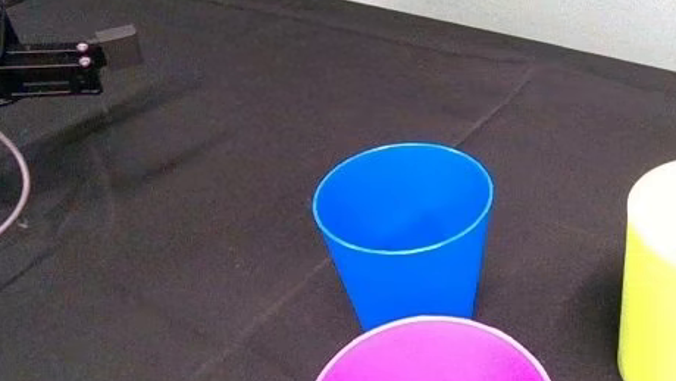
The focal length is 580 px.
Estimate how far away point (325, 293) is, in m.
0.289
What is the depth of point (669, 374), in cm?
20.6
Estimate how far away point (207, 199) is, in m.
0.355
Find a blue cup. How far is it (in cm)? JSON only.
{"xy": [401, 211], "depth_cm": 24.7}
